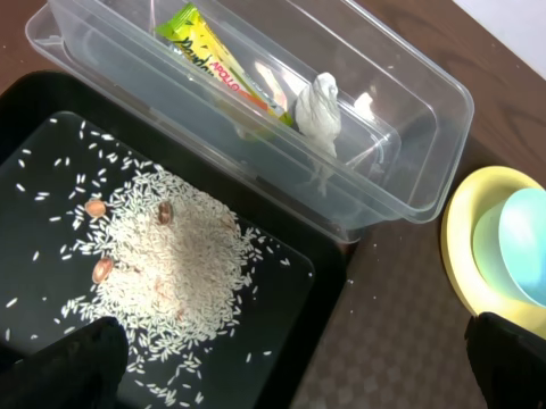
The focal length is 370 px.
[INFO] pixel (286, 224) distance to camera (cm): 32
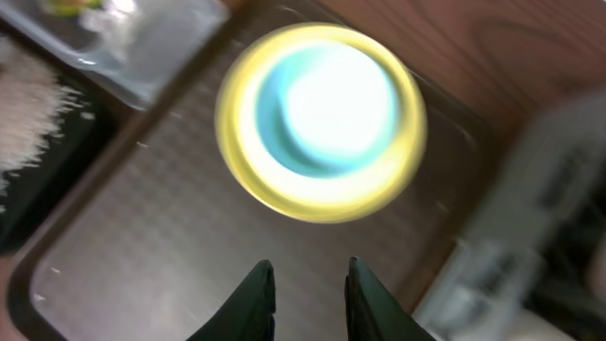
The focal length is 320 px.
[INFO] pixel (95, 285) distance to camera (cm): 29
